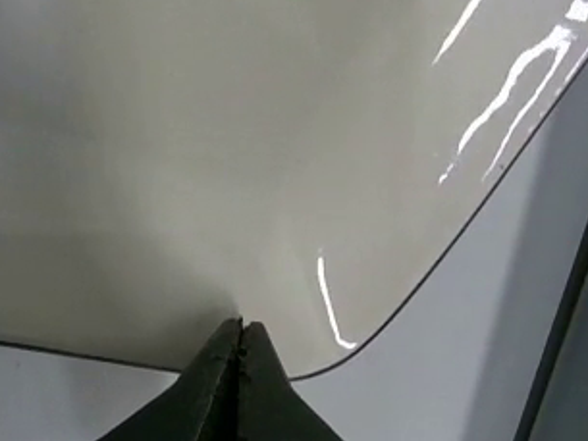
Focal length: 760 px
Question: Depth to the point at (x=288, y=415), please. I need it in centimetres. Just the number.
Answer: 10

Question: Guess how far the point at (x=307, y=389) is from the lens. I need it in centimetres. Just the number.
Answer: 22

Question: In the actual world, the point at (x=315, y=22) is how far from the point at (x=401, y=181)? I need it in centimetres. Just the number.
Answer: 4

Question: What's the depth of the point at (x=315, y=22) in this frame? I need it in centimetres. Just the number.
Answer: 14

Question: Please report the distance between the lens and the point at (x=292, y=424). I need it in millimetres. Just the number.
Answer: 91

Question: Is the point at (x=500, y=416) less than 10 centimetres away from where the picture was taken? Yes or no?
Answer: no

